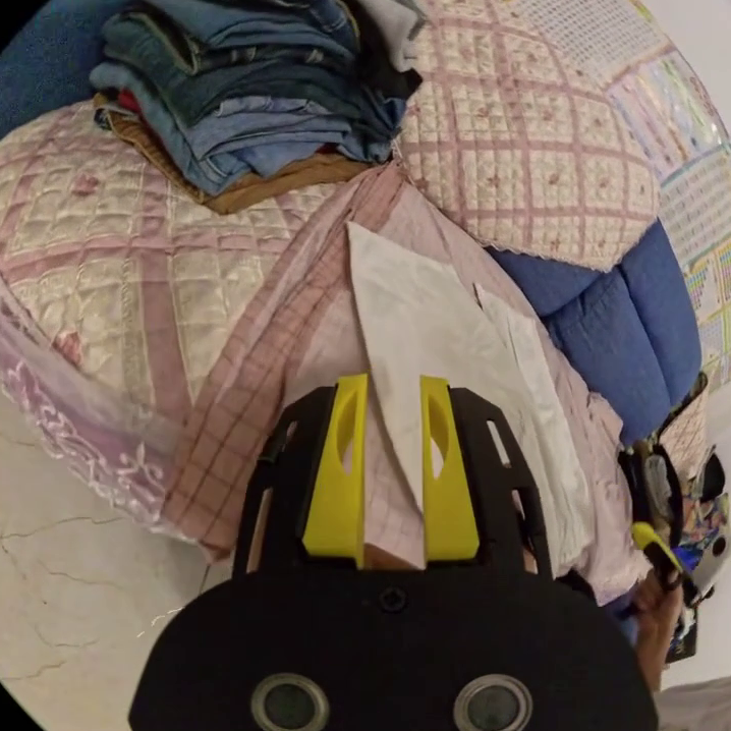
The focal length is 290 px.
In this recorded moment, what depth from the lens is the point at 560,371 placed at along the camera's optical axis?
99.3 cm

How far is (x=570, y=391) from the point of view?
3.228 ft

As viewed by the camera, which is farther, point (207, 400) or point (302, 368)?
point (302, 368)

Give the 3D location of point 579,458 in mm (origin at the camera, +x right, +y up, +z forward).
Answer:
(710, -307, 748)

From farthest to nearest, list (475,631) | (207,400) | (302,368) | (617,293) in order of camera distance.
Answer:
(617,293) → (302,368) → (207,400) → (475,631)

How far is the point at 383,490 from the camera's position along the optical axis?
0.312 metres

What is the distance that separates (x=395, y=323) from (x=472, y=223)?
68.0cm

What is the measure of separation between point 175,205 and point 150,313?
20.0cm

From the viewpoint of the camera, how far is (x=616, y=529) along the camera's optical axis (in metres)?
0.772

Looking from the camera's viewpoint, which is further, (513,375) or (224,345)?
(513,375)

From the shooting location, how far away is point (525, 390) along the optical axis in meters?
0.659

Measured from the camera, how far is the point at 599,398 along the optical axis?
1.200 metres

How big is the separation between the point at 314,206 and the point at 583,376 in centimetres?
143.3

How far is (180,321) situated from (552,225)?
1.098 meters

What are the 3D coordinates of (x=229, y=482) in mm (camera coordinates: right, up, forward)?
(-125, -103, 232)

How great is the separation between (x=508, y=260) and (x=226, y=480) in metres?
1.086

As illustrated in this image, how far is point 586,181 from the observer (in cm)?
70.3

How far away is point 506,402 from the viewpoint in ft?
1.858

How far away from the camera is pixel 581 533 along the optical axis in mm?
535

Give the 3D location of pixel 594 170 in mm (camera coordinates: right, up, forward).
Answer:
(790, 725, 675)

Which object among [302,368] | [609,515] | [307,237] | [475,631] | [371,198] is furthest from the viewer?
[609,515]

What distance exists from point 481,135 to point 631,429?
1.891 m

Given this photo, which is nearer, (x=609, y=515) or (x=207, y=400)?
(x=207, y=400)
